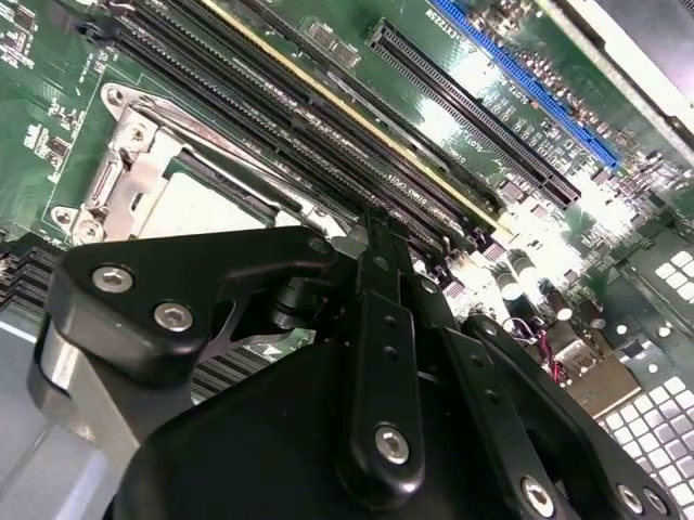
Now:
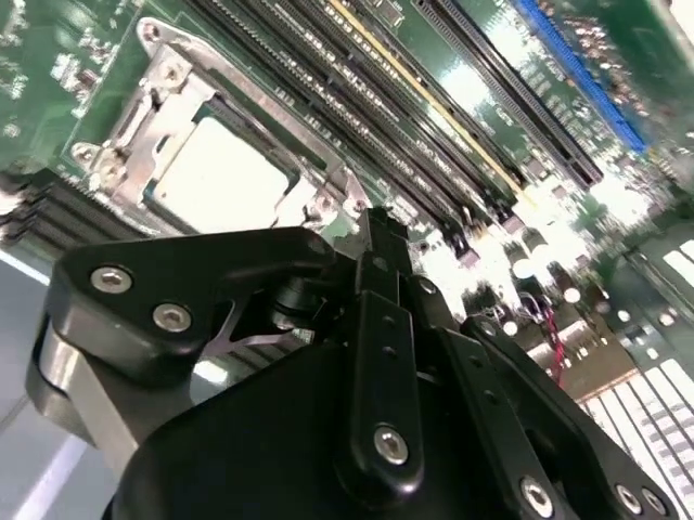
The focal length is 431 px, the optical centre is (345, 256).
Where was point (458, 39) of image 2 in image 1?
[415, 75]
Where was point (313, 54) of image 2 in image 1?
[275, 102]
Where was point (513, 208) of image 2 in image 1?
[492, 235]
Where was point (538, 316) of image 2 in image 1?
[531, 339]
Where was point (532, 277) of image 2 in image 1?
[523, 297]
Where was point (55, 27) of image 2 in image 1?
[24, 100]
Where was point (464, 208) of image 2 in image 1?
[444, 237]
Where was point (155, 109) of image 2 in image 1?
[127, 169]
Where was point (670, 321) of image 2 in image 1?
[667, 332]
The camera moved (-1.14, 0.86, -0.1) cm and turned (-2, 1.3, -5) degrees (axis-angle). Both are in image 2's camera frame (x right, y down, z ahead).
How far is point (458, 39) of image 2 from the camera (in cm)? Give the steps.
In image 1: (415, 75)
Lens distortion: small
Corrected for the turn = (415, 75) rotated by (2, -1.3, 5) degrees = (422, 64)
Disparity in x = 422 - 458 = -36 px
Pixels from centre = 422 - 345 = 77 px
Depth = (focal length · move right - pixels from centre · move ahead) / disparity = (431 · (-1.14) - 77 · (-0.1)) / (-36) = (-491.34 - (-7.7)) / (-36) = -483.64 / (-36) = 13.4 cm
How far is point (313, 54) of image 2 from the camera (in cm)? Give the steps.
In image 1: (275, 102)
Lens distortion: small
Corrected for the turn = (275, 102) rotated by (2, -1.3, 5) degrees = (279, 78)
Disparity in x = 279 - 313 = -34 px
Pixels from centre = 279 - 345 = -66 px
Depth = (focal length · move right - pixels from centre · move ahead) / disparity = (431 · (-1.14) - (-66) · (-0.1)) / (-34) = (-491.34 - 6.6) / (-34) = -497.94 / (-34) = 14.6 cm
